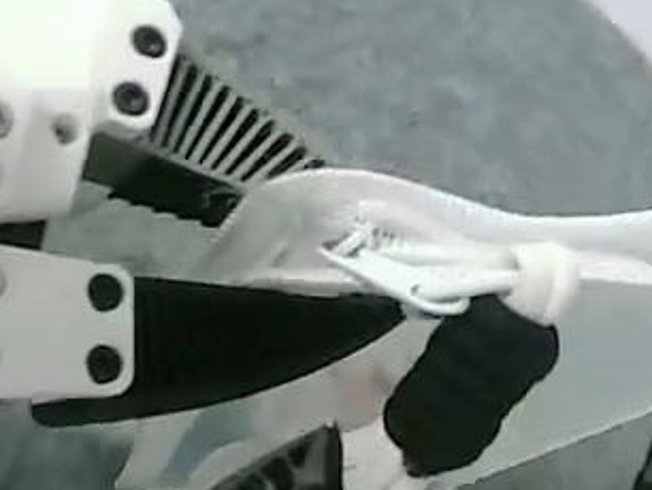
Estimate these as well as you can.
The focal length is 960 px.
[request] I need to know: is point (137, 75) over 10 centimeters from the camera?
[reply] Yes.
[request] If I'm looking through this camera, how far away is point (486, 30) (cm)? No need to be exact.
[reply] The depth is 48 centimeters.
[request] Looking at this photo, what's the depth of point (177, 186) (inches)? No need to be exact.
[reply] 8 inches.
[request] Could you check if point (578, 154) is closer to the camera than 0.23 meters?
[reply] No.
